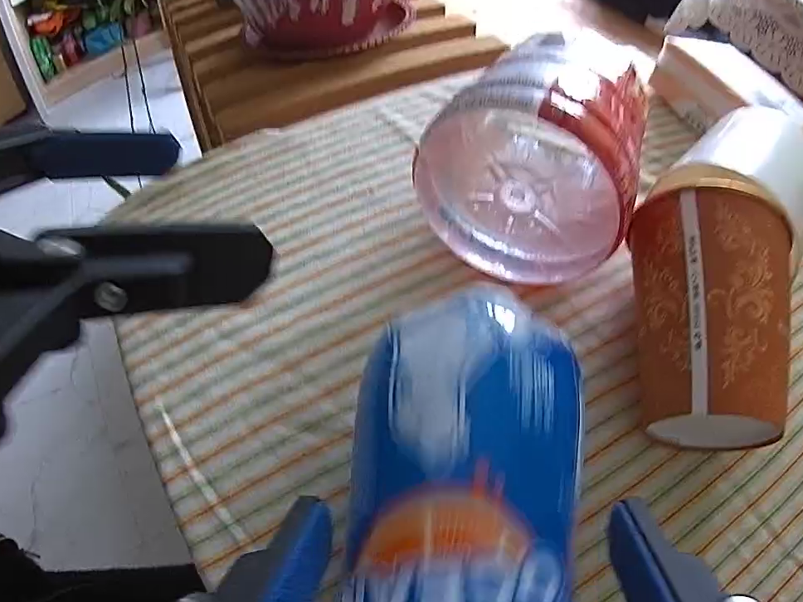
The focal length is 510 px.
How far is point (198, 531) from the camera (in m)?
0.15
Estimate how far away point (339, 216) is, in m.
0.23
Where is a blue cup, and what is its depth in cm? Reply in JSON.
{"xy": [466, 526], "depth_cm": 10.3}
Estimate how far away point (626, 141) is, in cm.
16.3
